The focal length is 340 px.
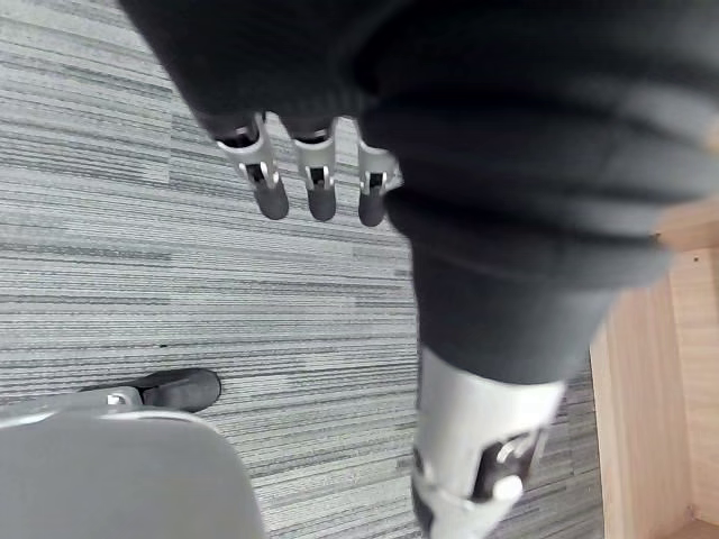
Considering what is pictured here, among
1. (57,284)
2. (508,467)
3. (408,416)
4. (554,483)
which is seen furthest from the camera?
(554,483)

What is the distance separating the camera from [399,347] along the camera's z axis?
659mm

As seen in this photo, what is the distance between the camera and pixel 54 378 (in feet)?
1.43

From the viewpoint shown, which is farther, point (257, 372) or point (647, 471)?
point (647, 471)

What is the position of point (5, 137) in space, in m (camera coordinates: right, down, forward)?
(-0.484, -0.189, 0.442)

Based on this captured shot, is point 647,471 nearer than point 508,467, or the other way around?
point 508,467

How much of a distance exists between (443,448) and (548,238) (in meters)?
0.05

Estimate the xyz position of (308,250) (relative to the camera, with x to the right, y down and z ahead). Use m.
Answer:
(-0.105, -0.050, 0.604)

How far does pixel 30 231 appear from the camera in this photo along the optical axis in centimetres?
44.3

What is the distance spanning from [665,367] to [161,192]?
1.32 m

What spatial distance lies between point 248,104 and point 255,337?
1.678 ft

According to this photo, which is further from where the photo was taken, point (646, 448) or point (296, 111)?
point (646, 448)

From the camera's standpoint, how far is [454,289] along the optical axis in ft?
0.20

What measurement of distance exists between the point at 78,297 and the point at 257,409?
294 mm

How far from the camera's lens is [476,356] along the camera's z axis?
0.200ft

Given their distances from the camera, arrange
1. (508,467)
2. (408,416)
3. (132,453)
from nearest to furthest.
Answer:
(508,467), (132,453), (408,416)

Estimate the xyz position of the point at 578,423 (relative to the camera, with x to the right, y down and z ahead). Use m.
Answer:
(0.564, 0.388, 0.895)

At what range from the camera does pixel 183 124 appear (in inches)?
21.32

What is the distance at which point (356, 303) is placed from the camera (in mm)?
632

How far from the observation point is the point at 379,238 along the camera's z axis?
673 millimetres

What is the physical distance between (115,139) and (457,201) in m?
0.62

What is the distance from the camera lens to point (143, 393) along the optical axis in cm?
46.4

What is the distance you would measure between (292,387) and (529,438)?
53.9cm
